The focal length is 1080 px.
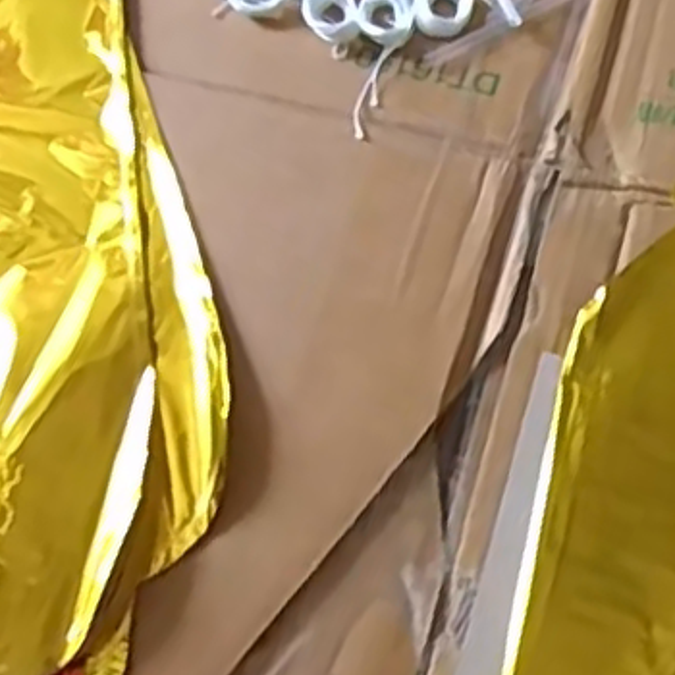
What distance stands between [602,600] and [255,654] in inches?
4.29

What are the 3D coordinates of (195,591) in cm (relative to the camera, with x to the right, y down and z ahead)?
(-4.5, 8.0, 36.0)

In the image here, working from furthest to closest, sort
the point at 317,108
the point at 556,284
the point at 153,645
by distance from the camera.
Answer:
the point at 317,108 > the point at 556,284 > the point at 153,645

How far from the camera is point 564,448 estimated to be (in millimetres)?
365

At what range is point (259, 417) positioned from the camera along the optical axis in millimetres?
383

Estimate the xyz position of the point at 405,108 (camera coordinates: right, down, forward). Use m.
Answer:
(0.029, -0.097, 0.449)

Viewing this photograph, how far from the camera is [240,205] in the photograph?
0.430m

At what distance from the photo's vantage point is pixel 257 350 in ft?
1.294

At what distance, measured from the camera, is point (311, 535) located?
366mm

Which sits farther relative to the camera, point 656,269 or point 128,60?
point 128,60

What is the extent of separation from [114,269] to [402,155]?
0.406ft

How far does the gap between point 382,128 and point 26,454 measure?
0.189 m

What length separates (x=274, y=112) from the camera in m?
0.455

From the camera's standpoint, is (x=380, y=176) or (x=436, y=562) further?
(x=380, y=176)

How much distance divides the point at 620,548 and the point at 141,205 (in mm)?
220

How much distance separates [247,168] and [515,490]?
0.171 m

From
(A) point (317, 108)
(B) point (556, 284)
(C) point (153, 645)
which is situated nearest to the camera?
(C) point (153, 645)

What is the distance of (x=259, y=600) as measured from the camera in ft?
1.174

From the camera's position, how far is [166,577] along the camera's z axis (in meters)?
0.363

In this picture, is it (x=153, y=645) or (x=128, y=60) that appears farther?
(x=128, y=60)

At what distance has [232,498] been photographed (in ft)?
1.218

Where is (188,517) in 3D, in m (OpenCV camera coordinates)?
(-0.049, 0.059, 0.368)

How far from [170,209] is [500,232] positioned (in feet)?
0.429
